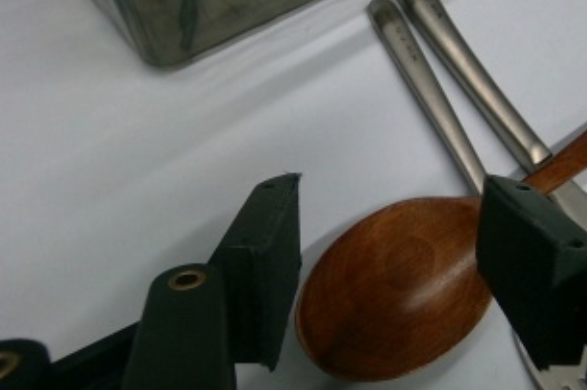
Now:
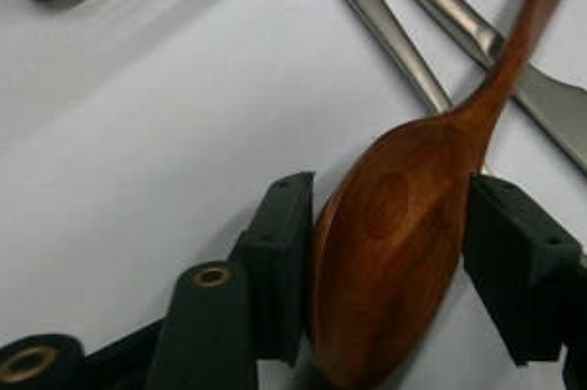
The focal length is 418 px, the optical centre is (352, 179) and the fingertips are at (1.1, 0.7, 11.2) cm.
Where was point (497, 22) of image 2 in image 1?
[554, 145]
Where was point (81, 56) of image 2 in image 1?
[179, 117]
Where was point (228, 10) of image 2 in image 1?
[310, 93]
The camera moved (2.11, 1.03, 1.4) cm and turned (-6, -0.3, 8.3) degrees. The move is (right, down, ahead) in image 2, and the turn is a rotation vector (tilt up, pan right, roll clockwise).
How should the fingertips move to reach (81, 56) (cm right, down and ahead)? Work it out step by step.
Same point in image 1: (179, 117)
Lens distortion: small
Corrected for the turn = (179, 117) rotated by (6, 0.3, -8.3) degrees = (168, 98)
Disparity in x = 168 - 81 = 87 px
Pixels from centre = 168 - 352 = -184 px
Depth = (focal length × move right - pixels from centre × move ahead) / disparity = (418 × 2.11 - (-184) × 1.4) / 87 = (881.98 - (-257.6)) / 87 = 1139.58 / 87 = 13.1 cm
Right of the camera = (x - centre x) × depth / focal length = (81 - 352) × 13.1 / 418 = -8.5 cm
Down from the camera = (y - centre y) × depth / focal length = (56 - 179) × 13.1 / 418 = -3.9 cm
From the fingertips = (right, down, depth) - fingertips = (-8.5, -3.9, 13.1) - (1.1, 0.7, 11.2) = (-9.6, -4.6, 1.9) cm
Between the fingers? no
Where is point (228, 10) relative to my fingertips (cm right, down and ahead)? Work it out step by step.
Same point in image 1: (310, 93)
Lens distortion: small
Corrected for the turn = (310, 93) rotated by (6, 0.3, -8.3) degrees = (296, 54)
Disparity in x = 296 - 228 = 68 px
Pixels from centre = 296 - 352 = -56 px
Depth = (focal length × move right - pixels from centre × move ahead) / disparity = (418 × 2.11 - (-56) × 1.4) / 68 = (881.98 - (-78.4)) / 68 = 960.38 / 68 = 14.1 cm
Right of the camera = (x - centre x) × depth / focal length = (228 - 352) × 14.1 / 418 = -4.2 cm
Down from the camera = (y - centre y) × depth / focal length = (10 - 179) × 14.1 / 418 = -5.7 cm
From the fingertips = (right, down, depth) - fingertips = (-4.2, -5.7, 14.1) - (1.1, 0.7, 11.2) = (-5.3, -6.4, 2.9) cm
Between the fingers? no
